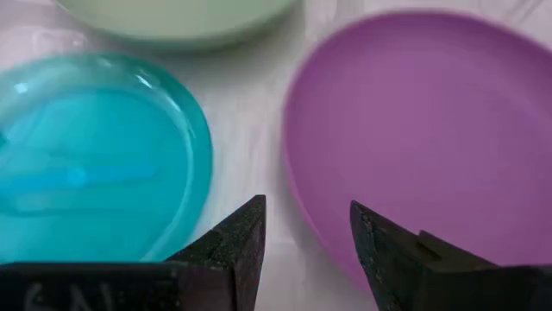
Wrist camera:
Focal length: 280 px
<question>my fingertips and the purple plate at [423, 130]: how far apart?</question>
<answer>11.1 centimeters</answer>
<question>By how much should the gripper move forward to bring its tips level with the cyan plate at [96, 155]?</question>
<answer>5.4 centimeters</answer>
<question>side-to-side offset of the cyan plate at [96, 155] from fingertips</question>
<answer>11.5 centimeters left</answer>
